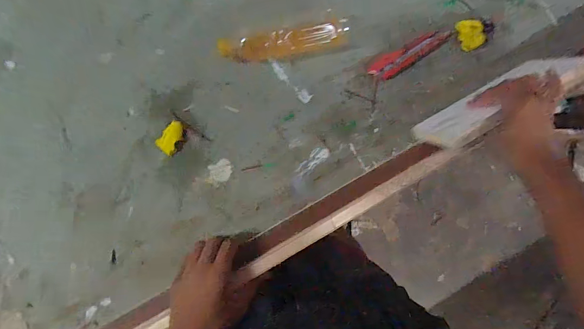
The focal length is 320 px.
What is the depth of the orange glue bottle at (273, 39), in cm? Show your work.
Opposite edges: (220, 54), (344, 33)
Actual span across the view: about 19.0 cm
Apparent span = sqrt((344 - 220)^2 + (54 - 33)^2) = 126 px
Depth = focal length * actual span / apparent span = 320 * 19.0 / 126 = 48.3 cm
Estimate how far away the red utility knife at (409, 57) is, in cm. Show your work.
Opposite edges: (368, 74), (453, 31)
Actual span across the view: about 15.7 cm
Apparent span = sqrt((453 - 368)^2 + (74 - 31)^2) = 95 px
Depth = focal length * actual span / apparent span = 320 * 15.7 / 95 = 52.9 cm
